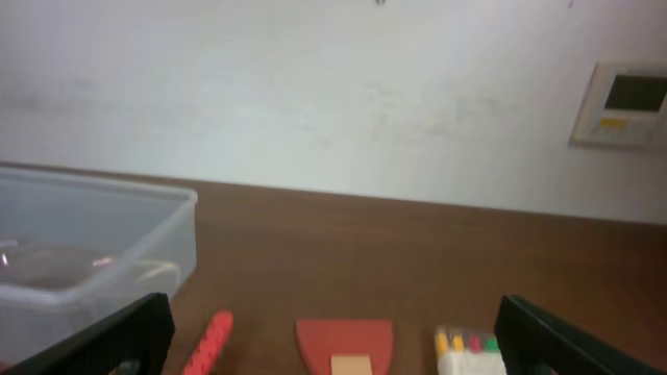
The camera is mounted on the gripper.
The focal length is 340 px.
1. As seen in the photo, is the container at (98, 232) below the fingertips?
no
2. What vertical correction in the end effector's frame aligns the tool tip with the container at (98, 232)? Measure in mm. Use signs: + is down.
152
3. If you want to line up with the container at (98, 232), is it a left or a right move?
left
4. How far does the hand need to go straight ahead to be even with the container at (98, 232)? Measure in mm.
277
